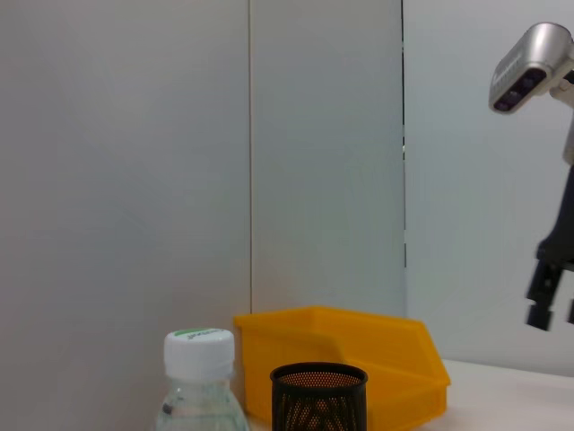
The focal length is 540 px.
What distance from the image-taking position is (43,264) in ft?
1.631

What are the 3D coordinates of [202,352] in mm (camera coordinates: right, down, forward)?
(-34, 59, 239)

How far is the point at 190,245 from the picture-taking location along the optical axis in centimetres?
62.7

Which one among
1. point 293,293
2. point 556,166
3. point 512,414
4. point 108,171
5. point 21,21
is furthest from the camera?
point 556,166

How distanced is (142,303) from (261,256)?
0.190 meters

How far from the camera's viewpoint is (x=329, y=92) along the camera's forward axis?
2.760ft

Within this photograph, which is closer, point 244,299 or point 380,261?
point 244,299

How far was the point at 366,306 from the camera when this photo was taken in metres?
0.911

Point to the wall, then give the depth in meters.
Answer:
[126, 162], 0.564 meters

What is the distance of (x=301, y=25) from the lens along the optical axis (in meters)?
0.791

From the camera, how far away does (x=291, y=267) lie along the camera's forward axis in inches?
30.04

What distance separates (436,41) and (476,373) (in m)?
0.571

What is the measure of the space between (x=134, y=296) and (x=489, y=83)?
0.689m

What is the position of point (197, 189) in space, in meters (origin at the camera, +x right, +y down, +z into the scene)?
(-0.097, -0.033, 0.636)

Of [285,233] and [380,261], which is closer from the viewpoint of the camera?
[285,233]

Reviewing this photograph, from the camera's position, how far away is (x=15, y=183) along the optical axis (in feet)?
1.573

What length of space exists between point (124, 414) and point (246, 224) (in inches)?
10.28

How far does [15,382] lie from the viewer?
47.8 cm
